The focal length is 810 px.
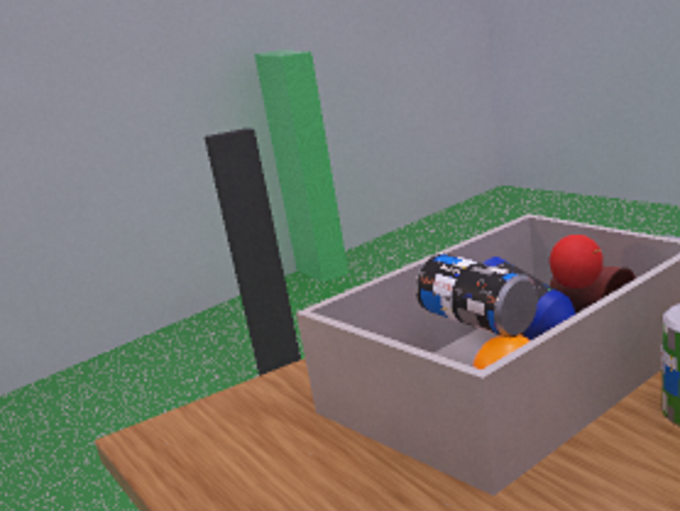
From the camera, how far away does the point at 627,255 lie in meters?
0.945

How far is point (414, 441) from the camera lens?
763 millimetres

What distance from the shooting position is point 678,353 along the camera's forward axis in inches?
28.02

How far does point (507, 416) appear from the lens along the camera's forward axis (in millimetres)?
686

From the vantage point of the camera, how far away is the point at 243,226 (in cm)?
227.3

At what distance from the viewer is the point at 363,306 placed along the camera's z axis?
89.8 centimetres

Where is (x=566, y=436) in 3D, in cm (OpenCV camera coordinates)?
(21.7, 17.5, 75.0)

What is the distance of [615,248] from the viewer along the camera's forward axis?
956 mm

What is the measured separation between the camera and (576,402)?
2.464 feet

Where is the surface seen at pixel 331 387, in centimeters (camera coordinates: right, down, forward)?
(-0.8, 13.8, 85.0)

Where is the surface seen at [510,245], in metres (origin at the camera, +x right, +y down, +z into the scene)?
(0.220, -0.014, 1.038)

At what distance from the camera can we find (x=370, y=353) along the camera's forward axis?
773 mm
